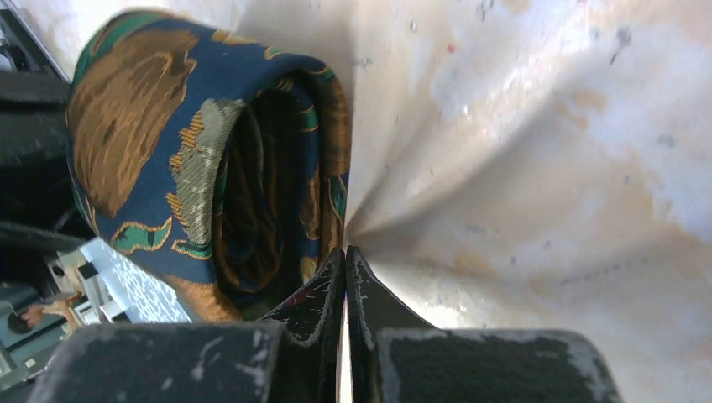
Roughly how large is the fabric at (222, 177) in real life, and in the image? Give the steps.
True span ≈ 9.1 cm
Opposite edges: (70, 130), (343, 215)
Span in pixels = √((343 - 70)² + (215 - 130)²) = 286 px
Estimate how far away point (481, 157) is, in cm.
9.7
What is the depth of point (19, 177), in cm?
12.1
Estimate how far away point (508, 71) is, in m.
0.08
